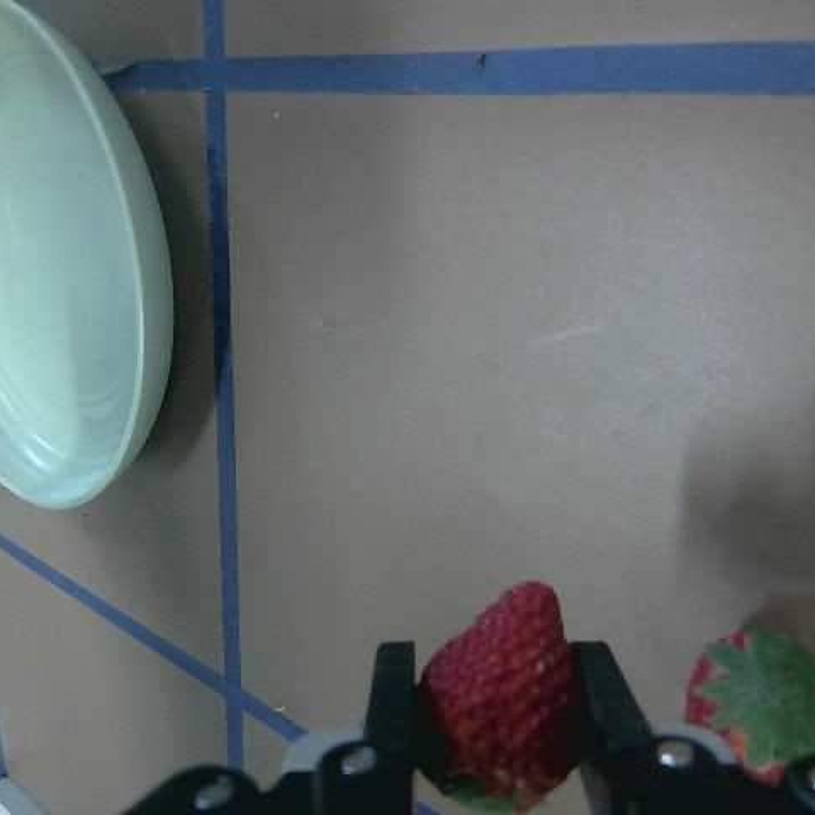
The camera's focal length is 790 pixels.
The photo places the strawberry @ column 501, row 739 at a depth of 5.0 inches.
